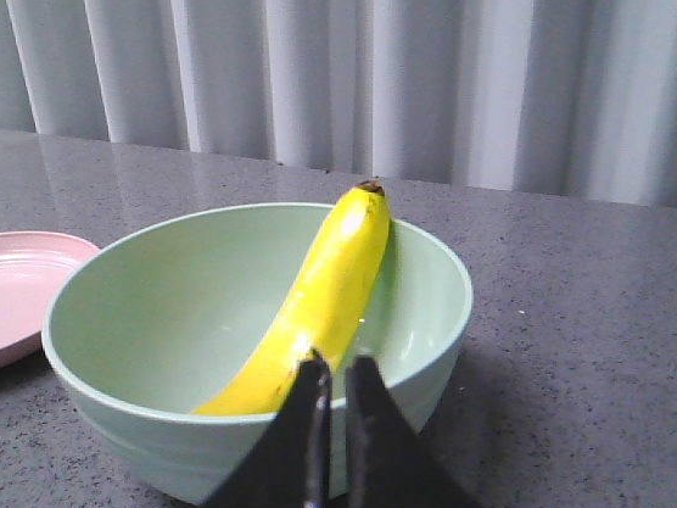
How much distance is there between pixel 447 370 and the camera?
0.807 feet

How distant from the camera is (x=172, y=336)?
13.64 inches

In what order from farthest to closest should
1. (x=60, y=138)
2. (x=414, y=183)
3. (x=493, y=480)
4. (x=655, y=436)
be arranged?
(x=60, y=138) > (x=414, y=183) > (x=655, y=436) > (x=493, y=480)

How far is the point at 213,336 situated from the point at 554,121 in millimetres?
443

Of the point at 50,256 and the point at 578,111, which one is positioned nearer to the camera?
the point at 50,256

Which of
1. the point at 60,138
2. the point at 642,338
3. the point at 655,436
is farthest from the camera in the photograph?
the point at 60,138

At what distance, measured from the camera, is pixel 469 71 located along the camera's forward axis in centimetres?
63.8

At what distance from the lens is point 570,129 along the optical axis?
0.633 meters

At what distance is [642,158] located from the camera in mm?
598

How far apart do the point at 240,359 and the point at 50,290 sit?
0.669 feet

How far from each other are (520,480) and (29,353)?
30.2 cm

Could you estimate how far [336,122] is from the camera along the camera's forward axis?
732mm

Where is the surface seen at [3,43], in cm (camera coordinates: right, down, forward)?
(-48.8, -30.6, 86.1)

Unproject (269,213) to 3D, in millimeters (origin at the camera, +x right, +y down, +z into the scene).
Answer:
(-43, -25, 371)

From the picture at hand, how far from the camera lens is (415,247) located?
0.330 meters

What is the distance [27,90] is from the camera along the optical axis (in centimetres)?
88.3

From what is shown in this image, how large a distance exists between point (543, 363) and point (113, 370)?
253 millimetres

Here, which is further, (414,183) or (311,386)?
(414,183)

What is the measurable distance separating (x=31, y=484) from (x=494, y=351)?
27.5cm

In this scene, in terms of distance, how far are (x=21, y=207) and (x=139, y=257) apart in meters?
0.377

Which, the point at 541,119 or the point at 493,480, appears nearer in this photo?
the point at 493,480

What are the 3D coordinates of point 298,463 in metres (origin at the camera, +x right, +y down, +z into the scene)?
(-0.005, 0.027, 0.079)

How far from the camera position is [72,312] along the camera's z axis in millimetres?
288
